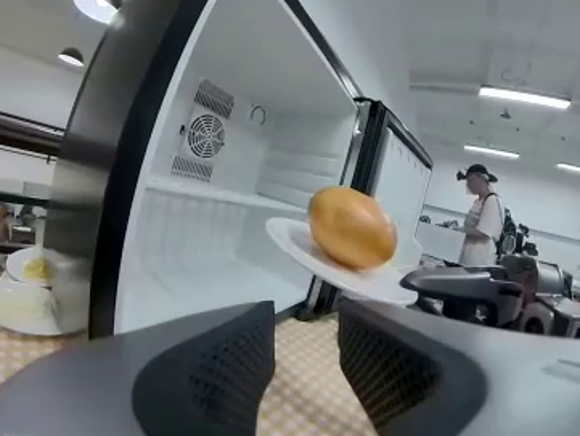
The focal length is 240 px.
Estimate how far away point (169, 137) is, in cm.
35.9
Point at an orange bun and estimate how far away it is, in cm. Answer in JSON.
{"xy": [349, 229], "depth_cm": 20.3}
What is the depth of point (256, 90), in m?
0.466
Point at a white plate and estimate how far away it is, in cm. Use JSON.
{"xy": [301, 248], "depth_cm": 20.0}
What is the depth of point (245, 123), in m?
0.499
